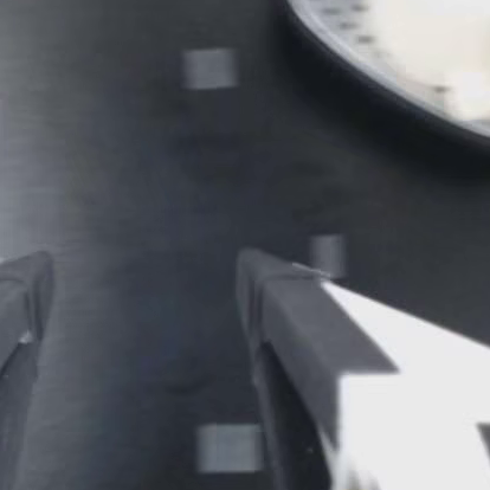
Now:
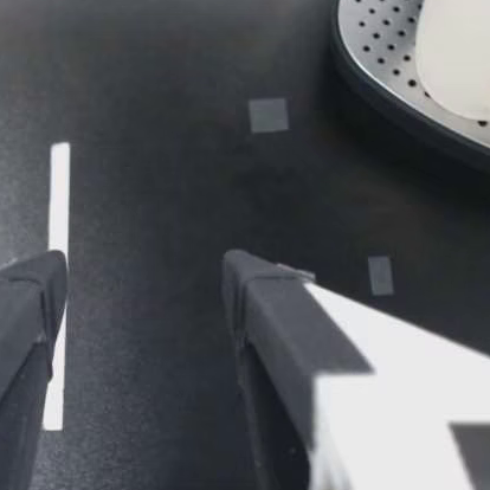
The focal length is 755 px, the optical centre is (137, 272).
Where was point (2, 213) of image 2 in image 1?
out of view
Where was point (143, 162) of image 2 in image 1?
[70, 124]
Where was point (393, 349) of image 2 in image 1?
on the gripper
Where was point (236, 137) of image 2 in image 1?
[173, 95]
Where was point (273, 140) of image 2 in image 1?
[215, 98]
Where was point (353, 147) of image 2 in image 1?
[303, 107]
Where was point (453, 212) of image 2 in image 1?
[410, 185]
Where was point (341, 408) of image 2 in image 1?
on the gripper
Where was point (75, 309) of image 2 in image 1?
out of view
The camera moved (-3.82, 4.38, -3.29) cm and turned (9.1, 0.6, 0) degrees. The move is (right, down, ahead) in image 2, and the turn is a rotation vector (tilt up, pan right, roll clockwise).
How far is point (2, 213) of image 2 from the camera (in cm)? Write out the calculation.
Match in image 1: out of view, so can't triangulate
Depth ≈ 38.5 cm
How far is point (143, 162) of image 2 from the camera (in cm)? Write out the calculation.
Match in image 1: (70, 124)
Lens distortion: small
With the camera's turn undone = (70, 124) rotated by (-9.1, -0.6, 0) degrees = (63, 246)
Shift in y = 246 - 162 = 84 px
Pixels from centre = 246 - 272 = -26 px
Depth = (focal length · move down - pixels from centre · move ahead) / shift = (755 · 4.38 - (-26) · (-3.29)) / 84 = (3306.9 - 85.54) / 84 = 3221.36 / 84 = 38.3 cm
